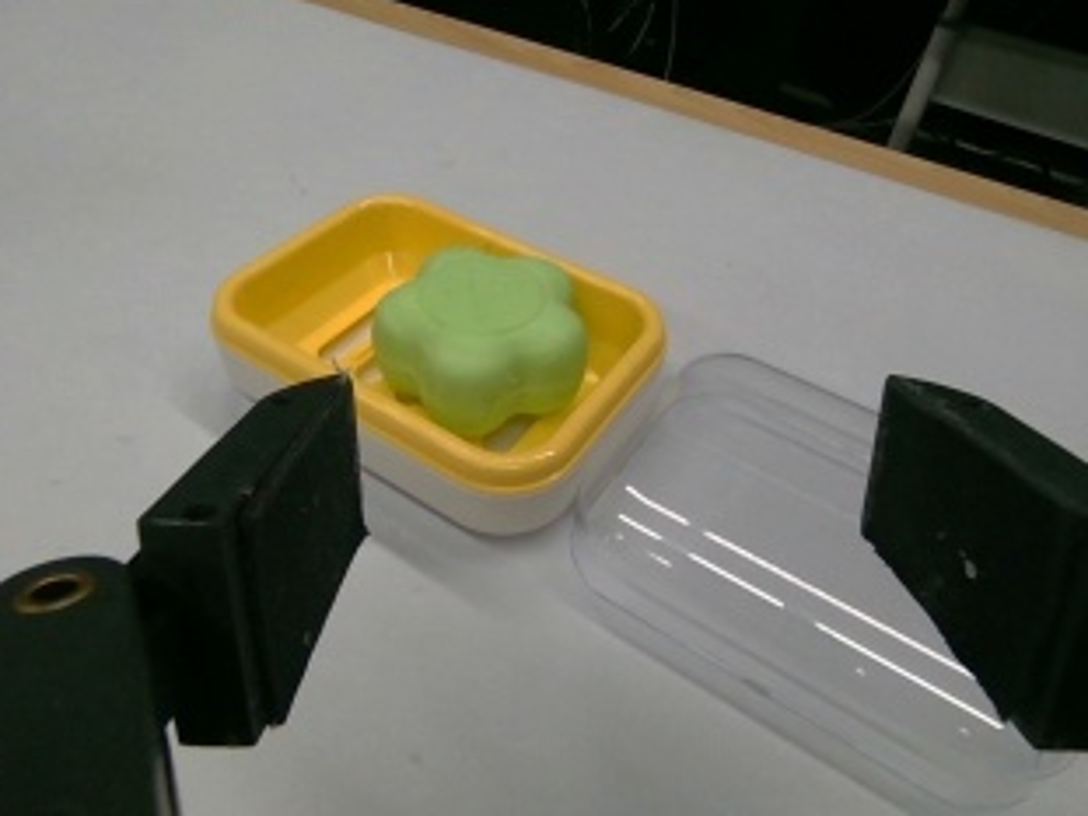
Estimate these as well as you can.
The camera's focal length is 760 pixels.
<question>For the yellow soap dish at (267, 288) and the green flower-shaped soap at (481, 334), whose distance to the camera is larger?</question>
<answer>yellow soap dish</answer>
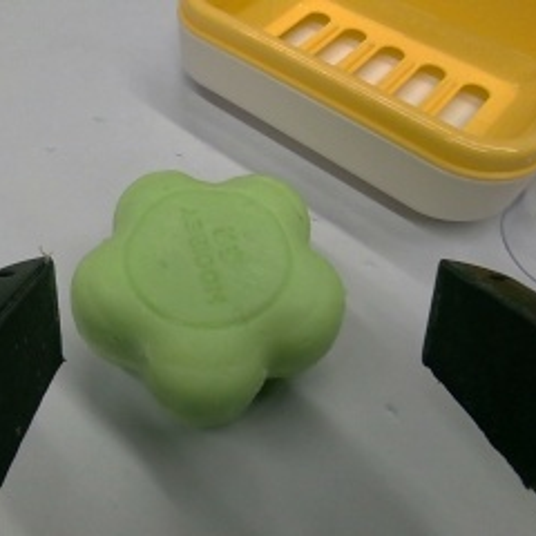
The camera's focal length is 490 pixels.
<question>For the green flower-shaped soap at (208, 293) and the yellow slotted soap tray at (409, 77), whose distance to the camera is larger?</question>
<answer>yellow slotted soap tray</answer>
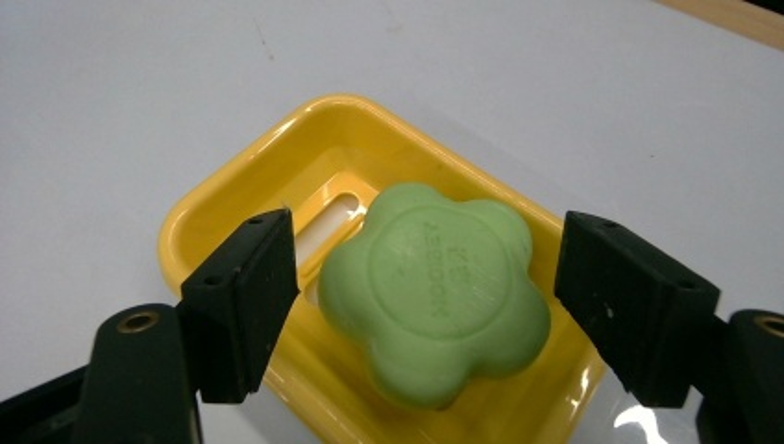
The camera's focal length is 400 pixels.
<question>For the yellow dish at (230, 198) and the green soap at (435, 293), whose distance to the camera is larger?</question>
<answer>yellow dish</answer>
